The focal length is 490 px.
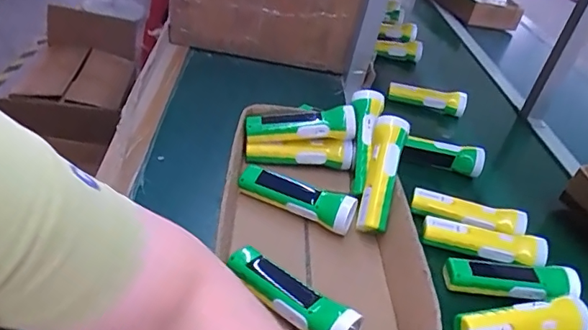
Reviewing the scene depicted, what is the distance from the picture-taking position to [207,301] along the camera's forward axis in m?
0.331

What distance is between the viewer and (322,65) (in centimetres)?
112.7

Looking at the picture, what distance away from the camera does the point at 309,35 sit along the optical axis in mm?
1103

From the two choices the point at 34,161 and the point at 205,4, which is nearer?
the point at 34,161

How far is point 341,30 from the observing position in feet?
3.574

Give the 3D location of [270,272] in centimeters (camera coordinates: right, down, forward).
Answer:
(-2.7, 12.3, 56.2)

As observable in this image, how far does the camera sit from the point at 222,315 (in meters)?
0.330

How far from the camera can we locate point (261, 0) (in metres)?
1.051

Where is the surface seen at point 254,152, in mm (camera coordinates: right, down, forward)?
(-61, -19, 766)

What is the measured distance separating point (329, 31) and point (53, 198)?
90.1 cm

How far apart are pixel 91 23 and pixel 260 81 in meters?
1.248

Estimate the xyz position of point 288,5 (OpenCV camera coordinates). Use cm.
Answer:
(-1.2, -34.3, 105.8)

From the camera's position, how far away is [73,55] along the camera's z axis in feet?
6.649

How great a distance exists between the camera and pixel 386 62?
4.995 feet

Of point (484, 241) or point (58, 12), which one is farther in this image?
point (58, 12)

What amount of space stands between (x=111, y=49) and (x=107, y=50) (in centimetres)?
1.8

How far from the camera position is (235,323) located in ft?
1.082

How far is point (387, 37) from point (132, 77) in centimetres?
110.2

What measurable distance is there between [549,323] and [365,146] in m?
0.329

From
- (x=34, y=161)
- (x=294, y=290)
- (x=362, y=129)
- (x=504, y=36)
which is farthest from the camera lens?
(x=504, y=36)

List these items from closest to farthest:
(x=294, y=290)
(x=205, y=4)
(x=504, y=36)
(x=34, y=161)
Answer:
(x=34, y=161)
(x=294, y=290)
(x=205, y=4)
(x=504, y=36)

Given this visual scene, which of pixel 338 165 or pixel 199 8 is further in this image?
pixel 199 8

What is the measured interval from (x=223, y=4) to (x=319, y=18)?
0.682 feet
